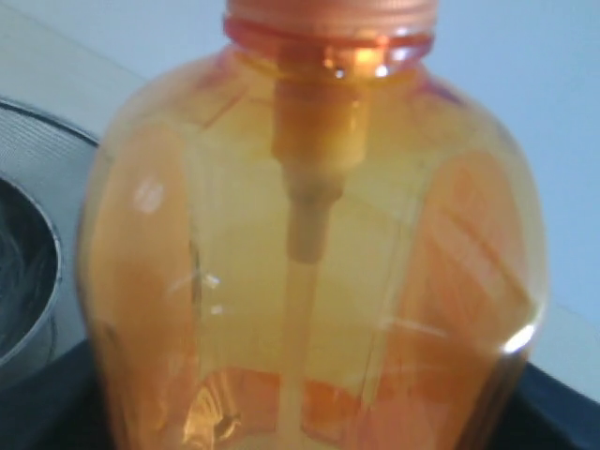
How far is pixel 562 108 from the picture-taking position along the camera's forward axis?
45.1 cm

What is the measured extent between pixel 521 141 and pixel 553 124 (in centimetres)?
3.2

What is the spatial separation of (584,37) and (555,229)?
20.7cm

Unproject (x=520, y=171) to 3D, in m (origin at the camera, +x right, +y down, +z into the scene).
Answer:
(0.234, -0.036, 0.492)

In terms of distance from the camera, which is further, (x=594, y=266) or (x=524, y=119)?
(x=594, y=266)

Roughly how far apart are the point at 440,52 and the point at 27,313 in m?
0.404

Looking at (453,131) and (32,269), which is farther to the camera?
(453,131)

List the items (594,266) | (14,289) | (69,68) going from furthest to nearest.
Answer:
(594,266), (69,68), (14,289)

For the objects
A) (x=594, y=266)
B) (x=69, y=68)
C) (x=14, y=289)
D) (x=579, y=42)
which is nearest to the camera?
(x=14, y=289)

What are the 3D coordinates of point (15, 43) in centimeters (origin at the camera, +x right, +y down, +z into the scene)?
(-28.1, -16.1, 46.3)

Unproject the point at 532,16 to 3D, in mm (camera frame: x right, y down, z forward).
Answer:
(209, -169, 416)

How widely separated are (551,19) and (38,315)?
0.451 meters

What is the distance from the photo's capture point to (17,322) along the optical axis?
8.00 inches

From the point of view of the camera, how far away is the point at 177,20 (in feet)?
1.589

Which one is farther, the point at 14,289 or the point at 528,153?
the point at 528,153

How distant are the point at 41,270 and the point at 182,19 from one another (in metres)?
0.346

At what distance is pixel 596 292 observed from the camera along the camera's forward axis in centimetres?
54.8

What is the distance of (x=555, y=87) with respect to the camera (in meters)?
0.443

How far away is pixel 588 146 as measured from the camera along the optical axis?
0.464 m

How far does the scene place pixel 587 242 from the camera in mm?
518

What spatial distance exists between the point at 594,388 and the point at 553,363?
5.0cm

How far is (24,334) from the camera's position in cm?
18.6

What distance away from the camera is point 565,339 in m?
0.513
